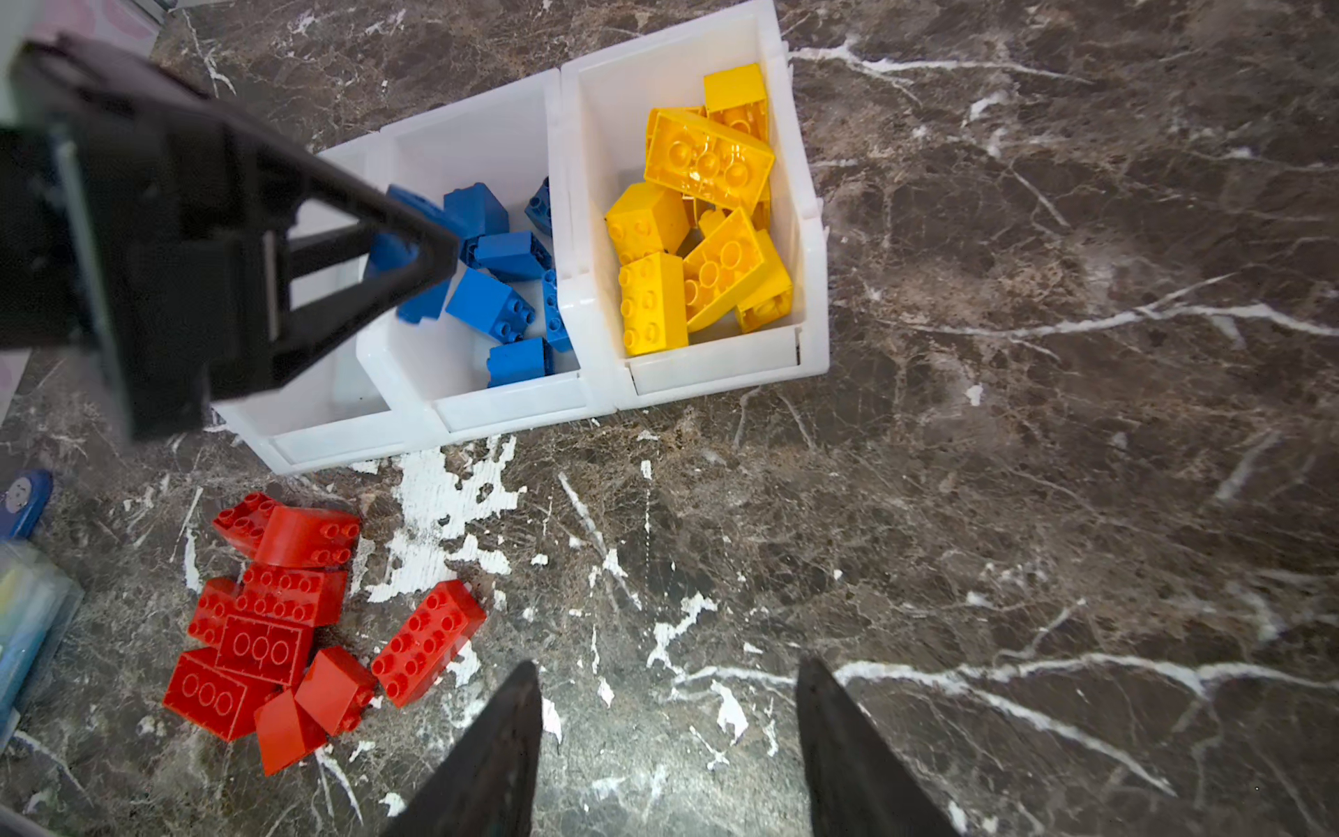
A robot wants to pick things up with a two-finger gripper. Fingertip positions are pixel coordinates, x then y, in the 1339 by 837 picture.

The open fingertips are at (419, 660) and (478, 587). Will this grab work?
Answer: No

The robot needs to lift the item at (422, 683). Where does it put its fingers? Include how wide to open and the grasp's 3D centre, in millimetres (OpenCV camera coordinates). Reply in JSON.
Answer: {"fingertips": [[412, 603], [461, 674]], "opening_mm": 54, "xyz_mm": [-142, 128, 293]}

